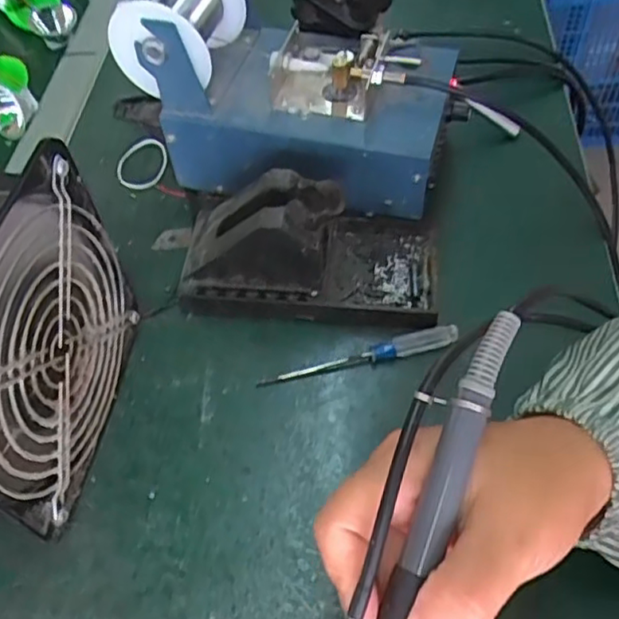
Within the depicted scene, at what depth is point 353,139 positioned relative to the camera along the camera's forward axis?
0.39 metres

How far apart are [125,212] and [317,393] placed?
0.20 meters

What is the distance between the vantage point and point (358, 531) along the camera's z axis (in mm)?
218

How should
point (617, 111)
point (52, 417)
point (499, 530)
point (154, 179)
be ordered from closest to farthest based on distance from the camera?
point (499, 530) → point (52, 417) → point (154, 179) → point (617, 111)

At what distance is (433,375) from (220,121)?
0.24 meters

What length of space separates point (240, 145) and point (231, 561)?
251mm

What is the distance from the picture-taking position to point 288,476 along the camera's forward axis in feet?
1.11

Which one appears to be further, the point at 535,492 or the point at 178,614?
the point at 178,614

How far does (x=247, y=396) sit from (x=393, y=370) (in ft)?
0.29

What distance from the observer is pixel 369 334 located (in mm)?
392

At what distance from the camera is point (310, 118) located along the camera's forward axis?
1.312 ft

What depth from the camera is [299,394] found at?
366 millimetres

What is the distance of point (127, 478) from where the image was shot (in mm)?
339

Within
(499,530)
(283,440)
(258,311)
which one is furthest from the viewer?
(258,311)

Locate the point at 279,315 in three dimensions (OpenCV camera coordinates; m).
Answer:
(-0.019, 0.003, 0.393)

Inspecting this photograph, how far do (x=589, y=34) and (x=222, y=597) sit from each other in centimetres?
134.0

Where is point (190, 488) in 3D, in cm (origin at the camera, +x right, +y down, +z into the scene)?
(-6.3, 9.5, 33.4)

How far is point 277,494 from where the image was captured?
333 millimetres

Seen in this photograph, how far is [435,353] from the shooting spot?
14.84 inches

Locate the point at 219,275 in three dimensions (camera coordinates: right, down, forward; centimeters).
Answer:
(-5.5, -2.1, 38.5)

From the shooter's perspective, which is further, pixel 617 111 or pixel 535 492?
pixel 617 111

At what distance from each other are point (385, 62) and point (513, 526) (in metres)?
0.30

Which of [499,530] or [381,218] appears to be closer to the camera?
[499,530]
